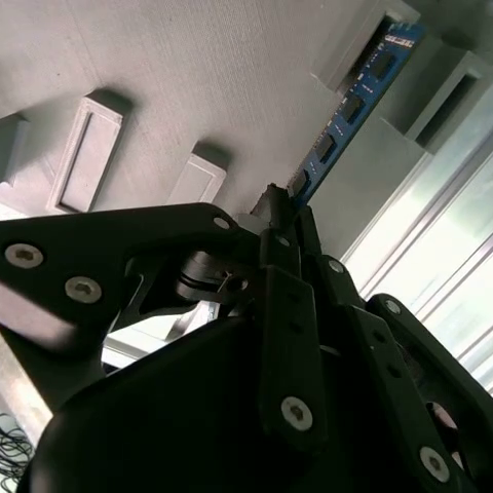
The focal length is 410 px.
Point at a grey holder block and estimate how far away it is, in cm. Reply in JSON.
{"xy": [103, 112], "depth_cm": 16.2}
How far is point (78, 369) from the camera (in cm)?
7.1
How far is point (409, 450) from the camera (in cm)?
6.7
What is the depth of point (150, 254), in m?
0.10
